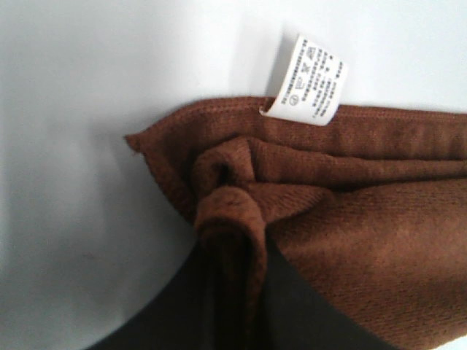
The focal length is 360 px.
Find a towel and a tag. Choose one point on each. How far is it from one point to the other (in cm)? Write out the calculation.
Towel: at (350, 219), depth ≈ 13.6 cm
Tag: at (304, 77), depth ≈ 12.1 cm
Difference across the image ≈ 5.4 cm
Depth difference = 13.6 - 12.1 = 1.5 cm
Distance = √(difference across the image² + depth difference²) = √(5.4² + 1.5²) = 5.6 cm
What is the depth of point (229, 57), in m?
0.12
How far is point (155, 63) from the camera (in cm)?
11.3
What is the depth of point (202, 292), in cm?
8.0
